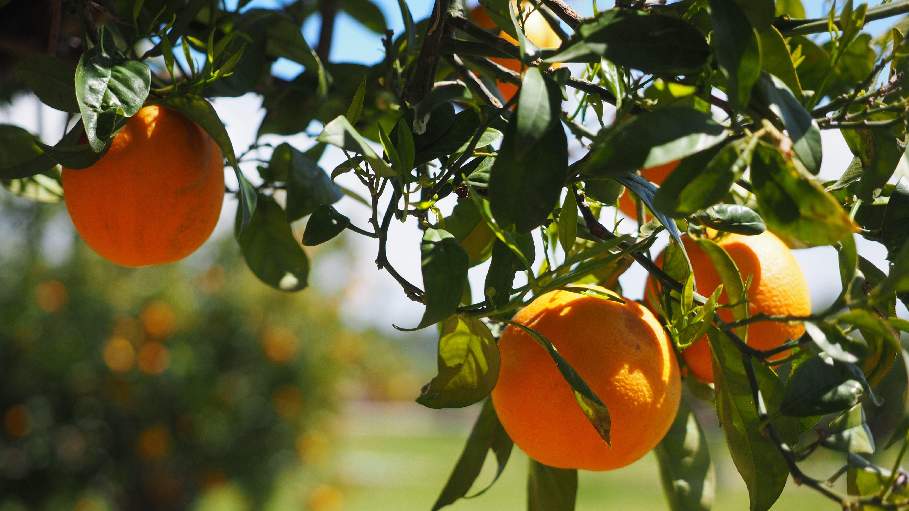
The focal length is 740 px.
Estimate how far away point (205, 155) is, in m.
0.355
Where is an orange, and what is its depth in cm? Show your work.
Position in the image: (607, 371)
Edge pixels: (498, 380), (680, 382)
Apparent size = √((680 − 498)² + (382 − 380)²) = 182 px
Real size ≈ 7.8 cm
Distance from the camera = focal length × real size / apparent size = 740 × 7.8 / 182 = 31.7 cm
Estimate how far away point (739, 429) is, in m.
0.292
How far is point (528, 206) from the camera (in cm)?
22.7
